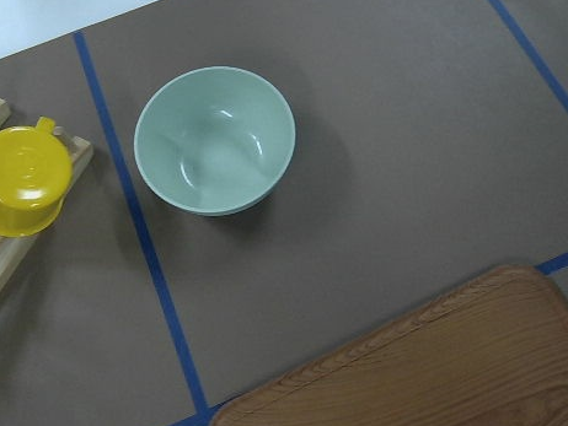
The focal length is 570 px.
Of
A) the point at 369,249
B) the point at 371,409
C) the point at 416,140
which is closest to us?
the point at 371,409

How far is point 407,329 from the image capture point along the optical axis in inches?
18.16

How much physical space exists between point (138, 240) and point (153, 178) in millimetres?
63

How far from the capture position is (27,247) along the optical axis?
19.35 inches

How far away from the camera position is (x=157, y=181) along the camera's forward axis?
1.563 feet

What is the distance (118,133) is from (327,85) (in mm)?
205

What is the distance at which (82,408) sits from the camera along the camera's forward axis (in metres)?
0.455

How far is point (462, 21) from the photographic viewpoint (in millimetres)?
571

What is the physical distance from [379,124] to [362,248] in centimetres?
12.1

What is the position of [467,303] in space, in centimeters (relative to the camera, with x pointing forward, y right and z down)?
(46.7, 14.6, 7.2)

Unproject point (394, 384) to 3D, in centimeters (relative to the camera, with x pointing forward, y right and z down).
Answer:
(44.7, 8.3, 13.1)

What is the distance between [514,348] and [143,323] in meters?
0.296

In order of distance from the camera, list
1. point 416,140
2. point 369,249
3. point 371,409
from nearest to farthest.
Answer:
1. point 371,409
2. point 369,249
3. point 416,140

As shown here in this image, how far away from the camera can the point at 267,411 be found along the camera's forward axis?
0.441m

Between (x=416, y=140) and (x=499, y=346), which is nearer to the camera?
(x=499, y=346)

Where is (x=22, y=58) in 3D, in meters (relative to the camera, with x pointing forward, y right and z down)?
(0.566, -0.267, -0.158)

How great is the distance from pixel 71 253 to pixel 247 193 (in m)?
0.164

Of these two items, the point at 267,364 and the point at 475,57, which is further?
the point at 475,57

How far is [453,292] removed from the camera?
1.555ft

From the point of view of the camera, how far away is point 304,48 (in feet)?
1.844

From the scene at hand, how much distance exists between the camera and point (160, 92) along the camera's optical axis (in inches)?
19.04

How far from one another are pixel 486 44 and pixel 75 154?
1.327ft

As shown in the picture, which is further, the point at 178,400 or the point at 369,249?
the point at 369,249
